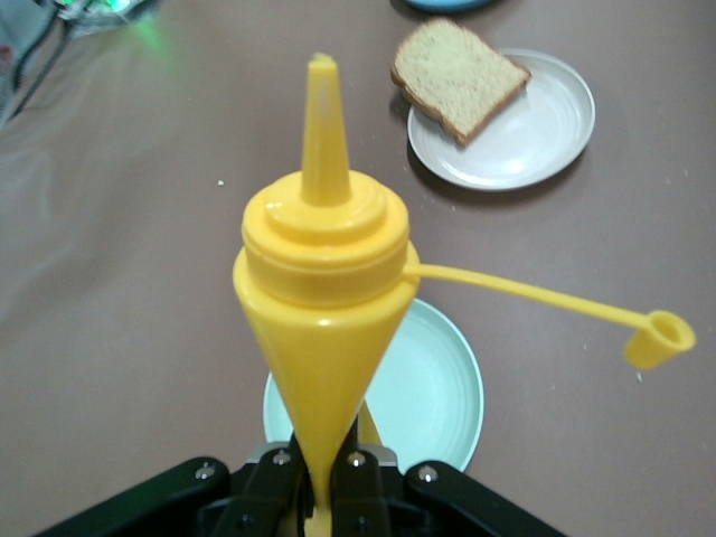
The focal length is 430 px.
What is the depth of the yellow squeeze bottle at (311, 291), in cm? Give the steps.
Physical span: about 4.1 cm
Edges: (235, 264), (398, 323)
Span in the image = sqrt((398 - 235)^2 + (323 - 264)^2) = 173 px
Distance from the camera = focal length * physical span / span in the image = 430 * 4.1 / 173 = 10.2 cm
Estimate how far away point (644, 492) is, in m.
0.325
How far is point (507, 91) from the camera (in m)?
0.488
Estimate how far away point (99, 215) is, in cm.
60.4
